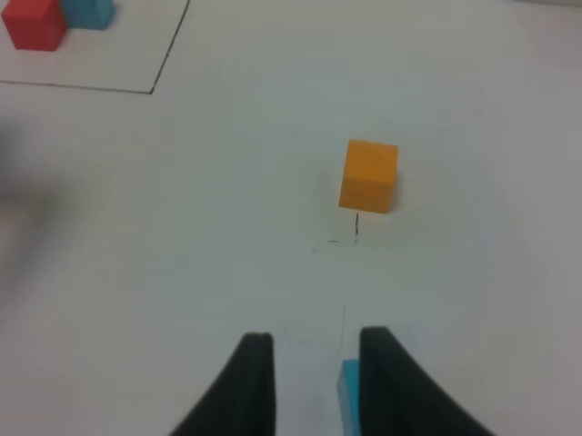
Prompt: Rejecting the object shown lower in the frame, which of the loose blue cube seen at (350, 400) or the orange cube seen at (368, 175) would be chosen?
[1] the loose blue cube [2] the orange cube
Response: 2

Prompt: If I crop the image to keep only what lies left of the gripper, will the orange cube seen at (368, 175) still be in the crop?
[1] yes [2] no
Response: 2

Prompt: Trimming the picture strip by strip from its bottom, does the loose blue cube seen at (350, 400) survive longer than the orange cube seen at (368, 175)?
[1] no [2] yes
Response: 1

